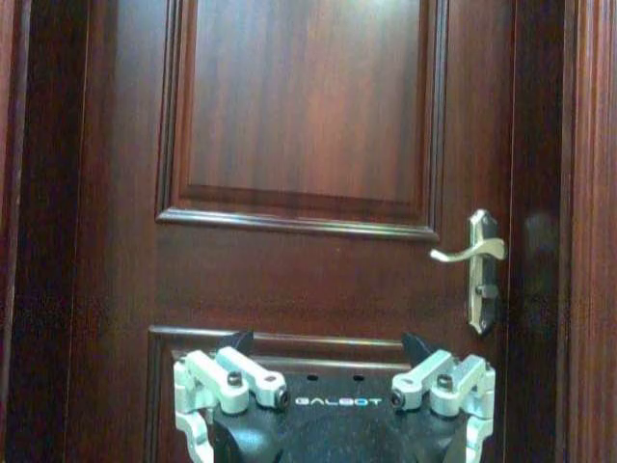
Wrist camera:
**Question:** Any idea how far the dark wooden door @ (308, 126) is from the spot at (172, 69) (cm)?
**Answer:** 22.2 cm

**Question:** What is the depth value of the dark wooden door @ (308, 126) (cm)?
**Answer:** 49.1 cm

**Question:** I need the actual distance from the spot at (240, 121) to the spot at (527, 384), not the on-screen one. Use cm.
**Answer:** 51.0 cm

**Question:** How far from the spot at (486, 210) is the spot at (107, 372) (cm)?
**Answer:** 61.2 cm

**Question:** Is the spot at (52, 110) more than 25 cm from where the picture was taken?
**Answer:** yep

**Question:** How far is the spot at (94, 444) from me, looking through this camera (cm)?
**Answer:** 46.2 cm

